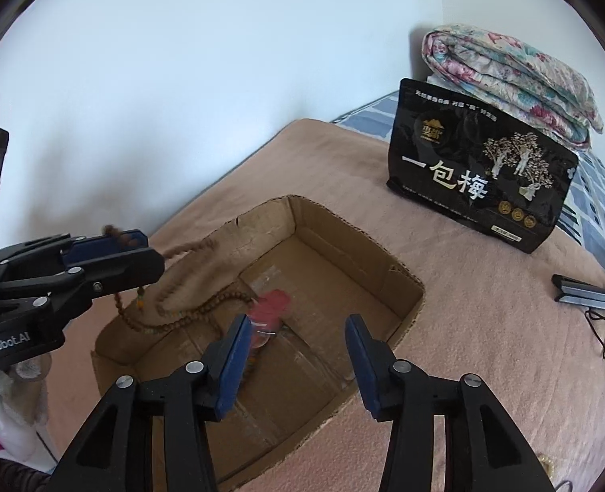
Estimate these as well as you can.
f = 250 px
(1) What's the z-distance of the black snack bag near (479,190) from the camera?
A: 364mm
B: 586mm
C: 226mm
Solution: C: 226mm
(2) Which is closer: the spot at pixel (234,138), the open cardboard box near (406,279)?
A: the open cardboard box near (406,279)
B: the spot at pixel (234,138)
Solution: A: the open cardboard box near (406,279)
(3) Estimate the true distance between the open cardboard box near (406,279) and the black snack bag near (479,190).
A: 45mm
B: 86mm
C: 166mm
D: 319mm
Solution: C: 166mm
(4) quick q: the spot at pixel (220,80) farther from cam than the spot at pixel (194,353)?
A: Yes
B: No
Solution: A: Yes
(5) Along the viewing direction, how far away is the spot at pixel (141,319)?
A: 391mm
B: 190mm
Solution: B: 190mm
(6) depth check: the spot at pixel (191,191) beyond the spot at pixel (458,286)?
A: No
B: Yes
Solution: B: Yes
